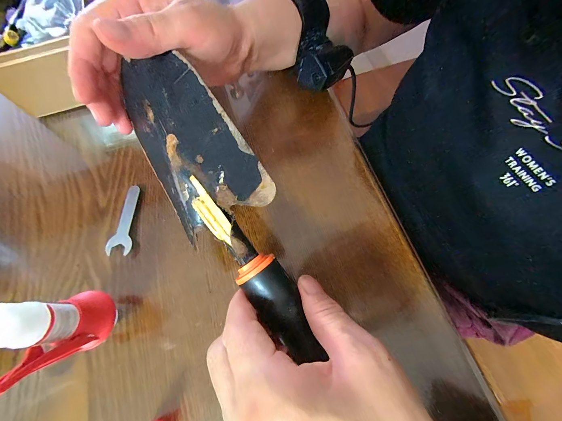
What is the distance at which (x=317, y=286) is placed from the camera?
0.521 feet

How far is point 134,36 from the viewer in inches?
5.66

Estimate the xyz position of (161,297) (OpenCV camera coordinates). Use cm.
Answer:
(-10.4, 7.6, 22.5)

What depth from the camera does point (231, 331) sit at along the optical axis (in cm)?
13.5

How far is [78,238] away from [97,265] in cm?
3.5

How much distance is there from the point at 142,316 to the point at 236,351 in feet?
0.450

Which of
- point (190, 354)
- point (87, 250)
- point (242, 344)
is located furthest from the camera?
point (87, 250)

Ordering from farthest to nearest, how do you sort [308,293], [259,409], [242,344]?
[308,293], [242,344], [259,409]

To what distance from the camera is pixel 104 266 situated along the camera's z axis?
23.3 cm

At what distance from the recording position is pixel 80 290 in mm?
224

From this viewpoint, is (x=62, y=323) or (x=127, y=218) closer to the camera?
(x=62, y=323)

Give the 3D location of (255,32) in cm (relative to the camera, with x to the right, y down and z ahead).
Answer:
(-2.1, -14.7, 21.2)

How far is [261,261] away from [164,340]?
12.6 cm

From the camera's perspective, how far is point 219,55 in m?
0.191

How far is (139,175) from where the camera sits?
266mm

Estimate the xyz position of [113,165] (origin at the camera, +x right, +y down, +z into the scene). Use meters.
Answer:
(-0.177, -0.048, 0.271)

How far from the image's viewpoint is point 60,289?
22.5 cm

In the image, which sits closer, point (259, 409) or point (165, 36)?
point (259, 409)

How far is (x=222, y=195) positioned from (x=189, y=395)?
0.158 metres

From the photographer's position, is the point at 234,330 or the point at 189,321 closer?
the point at 234,330

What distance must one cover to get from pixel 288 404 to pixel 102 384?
185 mm

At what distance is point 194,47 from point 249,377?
0.650ft

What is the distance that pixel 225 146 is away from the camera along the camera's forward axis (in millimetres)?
159
